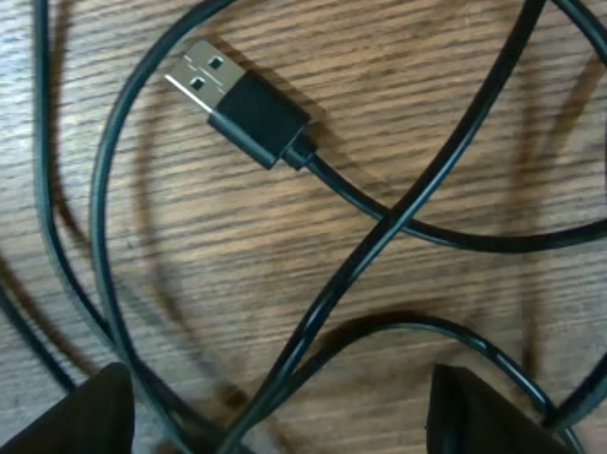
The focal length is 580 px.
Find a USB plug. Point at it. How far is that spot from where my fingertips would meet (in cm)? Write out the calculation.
Where the fingertips would meet: at (288, 393), depth ≈ 9.5 cm
USB plug: at (257, 119), depth ≈ 12.1 cm
Forward = object depth - fingertip depth = 12.1 - 9.5 = 2.6 cm
Right of the fingertips ≈ -0.7 cm
Down from the fingertips ≈ -4.8 cm
Straight-line distance = √(forward² + right² + down²) = √(2.6² + (-0.7)² + (-4.8)²) = 5.5 cm
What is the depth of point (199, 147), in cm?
13.2
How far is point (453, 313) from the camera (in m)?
0.138
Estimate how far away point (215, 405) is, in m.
0.148
